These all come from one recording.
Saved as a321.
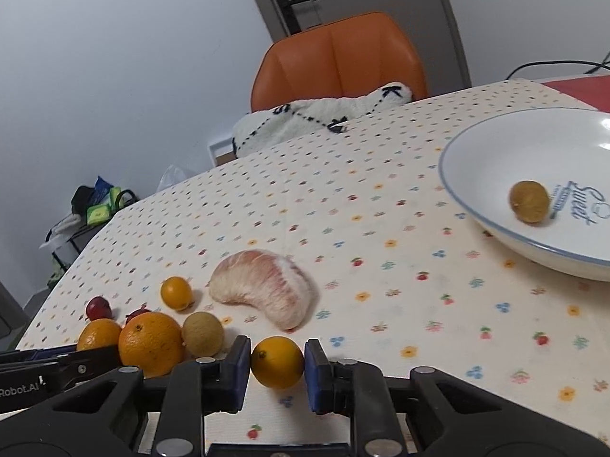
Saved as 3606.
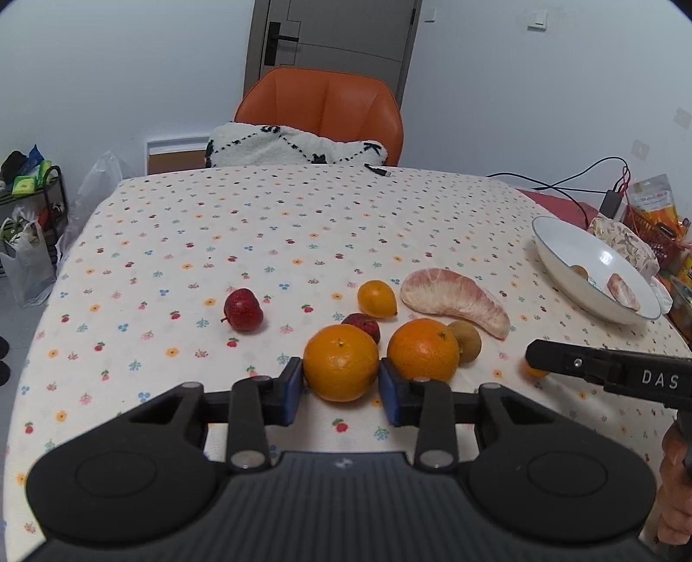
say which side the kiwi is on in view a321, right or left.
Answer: Left
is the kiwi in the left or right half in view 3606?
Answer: Right
